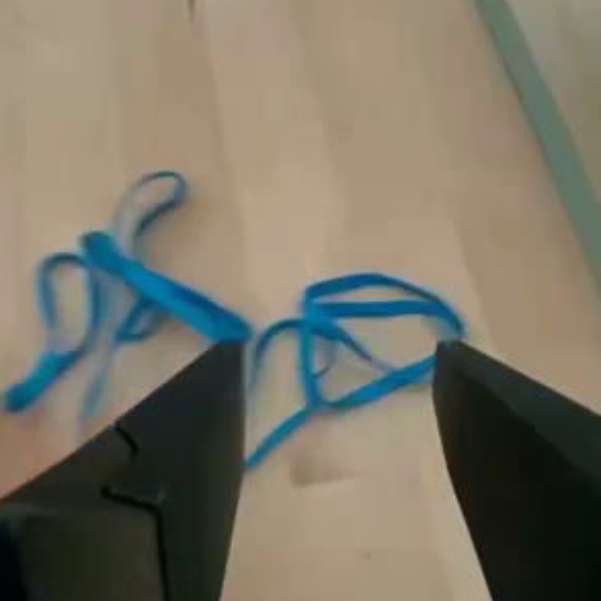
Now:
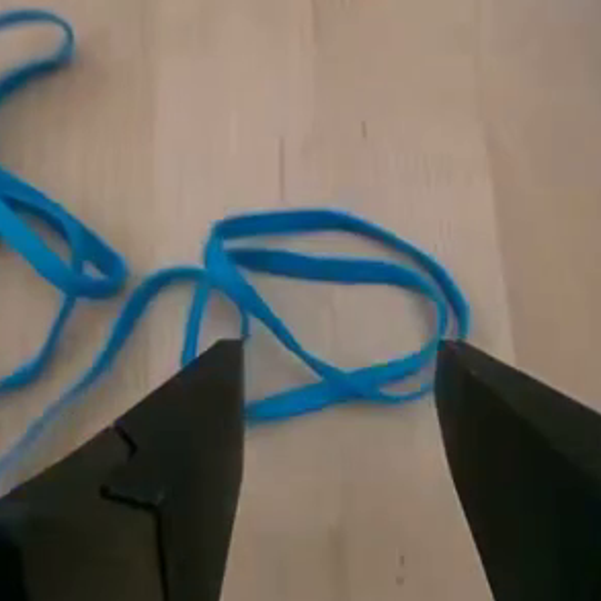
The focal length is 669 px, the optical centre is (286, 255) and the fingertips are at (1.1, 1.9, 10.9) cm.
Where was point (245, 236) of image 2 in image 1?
[323, 295]
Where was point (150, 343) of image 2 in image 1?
[276, 367]
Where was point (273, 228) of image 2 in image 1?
[339, 288]
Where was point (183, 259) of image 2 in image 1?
[287, 313]
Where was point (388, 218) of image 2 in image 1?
[403, 273]
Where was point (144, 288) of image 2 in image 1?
[266, 334]
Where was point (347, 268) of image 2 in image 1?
[388, 306]
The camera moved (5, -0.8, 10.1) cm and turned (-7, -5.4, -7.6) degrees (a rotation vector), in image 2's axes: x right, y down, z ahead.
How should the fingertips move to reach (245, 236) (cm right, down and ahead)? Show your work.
Same point in image 1: (323, 295)
Lens distortion: small
Without the rotation = (323, 295) rotated by (7, 5.4, 7.6) degrees = (386, 222)
Shift in x = 386 - 245 = 141 px
Pixels from centre = 386 - 286 = 100 px
Depth = (focal length * move right - pixels from centre * move ahead) / shift = (669 * 5 - 100 * 10.1) / 141 = (3345 - 1010) / 141 = 2335 / 141 = 16.6 cm
Right of the camera = (x - centre x) * depth / focal length = (245 - 286) * 16.6 / 669 = -1.0 cm
Down from the camera = (y - centre y) * depth / focal length = (236 - 255) * 16.6 / 669 = -0.5 cm
Offset = (right, down, depth) - fingertips = (-1.0, -0.5, 16.6) - (1.1, 1.9, 10.9) = (-2.1, -2.4, 5.7) cm
Would closing now pinch that exact spot? no
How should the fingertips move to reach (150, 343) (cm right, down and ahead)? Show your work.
Same point in image 1: (276, 367)
Lens distortion: small
Without the rotation = (276, 367) rotated by (7, 5.4, 7.6) degrees = (330, 286)
Shift in x = 330 - 150 = 180 px
Pixels from centre = 330 - 286 = 44 px
Depth = (focal length * move right - pixels from centre * move ahead) / shift = (669 * 5 - 44 * 10.1) / 180 = (3345 - 444.4) / 180 = 2900.6 / 180 = 16.1 cm
Right of the camera = (x - centre x) * depth / focal length = (150 - 286) * 16.1 / 669 = -3.3 cm
Down from the camera = (y - centre y) * depth / focal length = (343 - 255) * 16.1 / 669 = 2.1 cm
Offset = (right, down, depth) - fingertips = (-3.3, 2.1, 16.1) - (1.1, 1.9, 10.9) = (-4.4, 0.2, 5.2) cm
Would closing now pinch that exact spot? no
